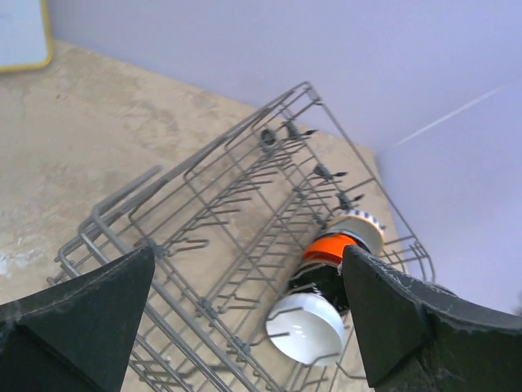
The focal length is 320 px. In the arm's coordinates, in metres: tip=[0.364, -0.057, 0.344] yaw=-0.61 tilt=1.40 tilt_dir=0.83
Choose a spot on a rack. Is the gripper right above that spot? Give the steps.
Rack: at (229, 220)
Spot straight below the gripper: (92, 331)
Error right in the picture ≈ 0.175 m
Error up in the picture ≈ 0.195 m
Picture right, in the arm's axes = (cos(yaw), sin(yaw)) = (cos(-0.61), sin(-0.61)) = (0.820, -0.573)
Picture up, in the arm's axes = (-sin(yaw), cos(yaw)) = (0.573, 0.820)
Move = error right × picture right + error up × picture up = 0.175 × (0.820, -0.573) + 0.195 × (0.573, 0.820) = (0.255, 0.060) m
New position = tip + move = (0.364, -0.057) + (0.255, 0.060) = (0.619, 0.003) m
Length of the move = √(0.255² + 0.060²) = 0.262 m
Lined up (within 0.02 m)? 0.262 ≥ 0.02, so no
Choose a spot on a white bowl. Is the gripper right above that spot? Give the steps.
White bowl: at (314, 342)
Spot straight below the gripper: (92, 331)
Error right in the picture ≈ 0.292 m
Error up in the picture ≈ -0.001 m
Picture right, in the arm's axes = (cos(yaw), sin(yaw)) = (cos(-0.61), sin(-0.61)) = (0.820, -0.573)
Picture up, in the arm's axes = (-sin(yaw), cos(yaw)) = (0.573, 0.820)
Move = error right × picture right + error up × picture up = 0.292 × (0.820, -0.573) + (-0.001) × (0.573, 0.820) = (0.239, -0.168) m
New position = tip + move = (0.364, -0.057) + (0.239, -0.168) = (0.603, -0.225) m
Length of the move = √(0.239² + (-0.168)²) = 0.292 m
Lined up (within 0.02 m)? 0.292 ≥ 0.02, so no
